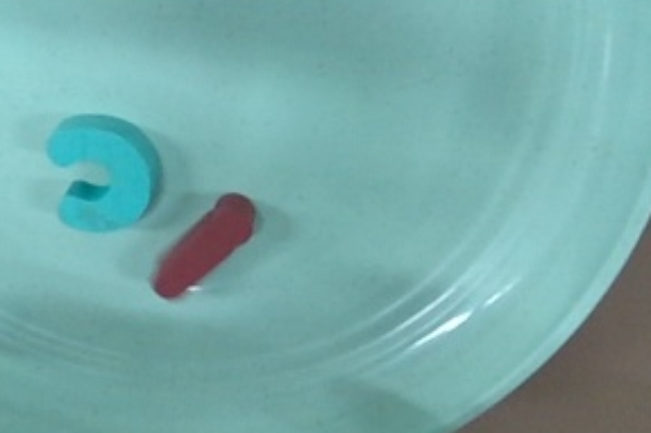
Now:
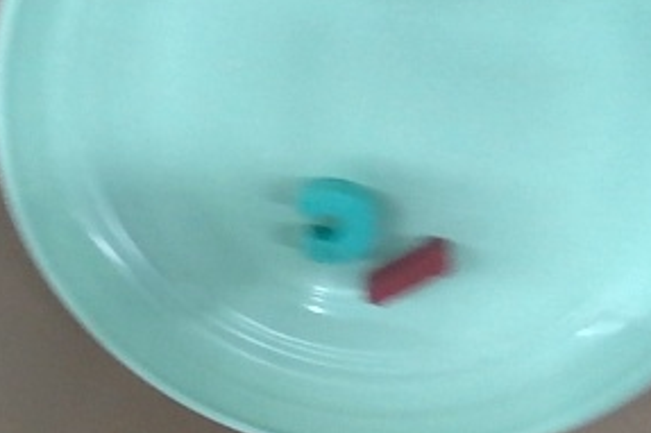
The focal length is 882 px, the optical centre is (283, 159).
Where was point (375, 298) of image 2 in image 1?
[165, 285]
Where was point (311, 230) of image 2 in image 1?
[75, 187]
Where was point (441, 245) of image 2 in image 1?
[243, 208]
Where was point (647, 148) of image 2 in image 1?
[511, 73]
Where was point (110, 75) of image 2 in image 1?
out of view
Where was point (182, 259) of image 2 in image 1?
out of view
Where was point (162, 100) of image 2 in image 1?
out of view
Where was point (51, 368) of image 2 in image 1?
out of view
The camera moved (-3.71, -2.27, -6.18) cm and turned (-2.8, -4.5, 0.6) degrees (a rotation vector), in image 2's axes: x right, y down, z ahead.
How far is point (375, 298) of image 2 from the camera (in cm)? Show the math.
Match in image 1: (165, 285)
Lens distortion: small
Without the rotation = (165, 285) rotated by (2.8, 4.5, -0.6) degrees = (236, 241)
Parallax in x = 236 - 375 = -139 px
Pixels from centre = 236 - 283 = -47 px
Depth = (focal length * move right - pixels from centre * move ahead) / parallax = (882 * (-3.71) - (-47) * (-6.18)) / (-139) = (-3272.22 - 290.46) / (-139) = -3562.68 / (-139) = 25.6 cm
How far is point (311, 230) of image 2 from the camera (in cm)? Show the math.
Match in image 1: (75, 187)
Lens distortion: small
Without the rotation = (75, 187) rotated by (2.8, 4.5, -0.6) degrees = (147, 146)
Parallax in x = 147 - 311 = -164 px
Pixels from centre = 147 - 283 = -136 px
Depth = (focal length * move right - pixels from centre * move ahead) / parallax = (882 * (-3.71) - (-136) * (-6.18)) / (-164) = (-3272.22 - 840.48) / (-164) = -4112.7 / (-164) = 25.1 cm
